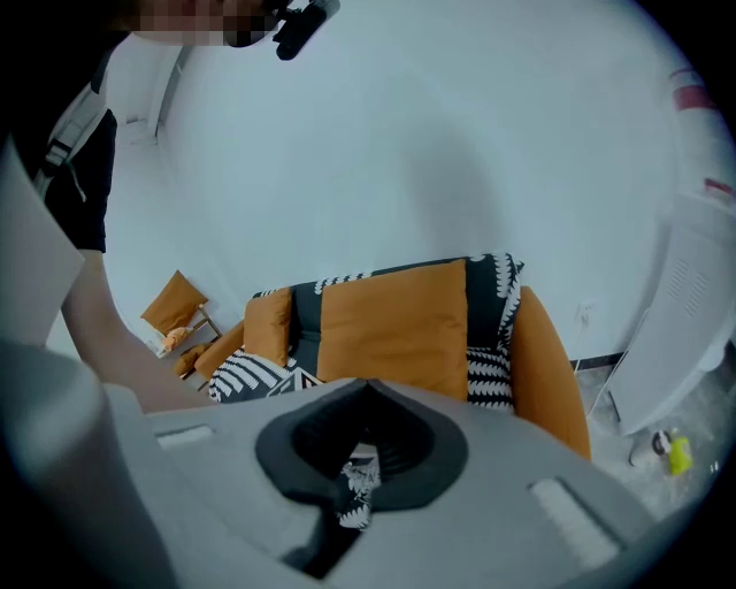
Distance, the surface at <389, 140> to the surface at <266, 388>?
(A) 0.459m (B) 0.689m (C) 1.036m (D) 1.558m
(C)
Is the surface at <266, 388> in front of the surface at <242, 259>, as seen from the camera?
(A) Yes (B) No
(A)
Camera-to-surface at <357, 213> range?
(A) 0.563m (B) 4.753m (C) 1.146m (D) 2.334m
(A)
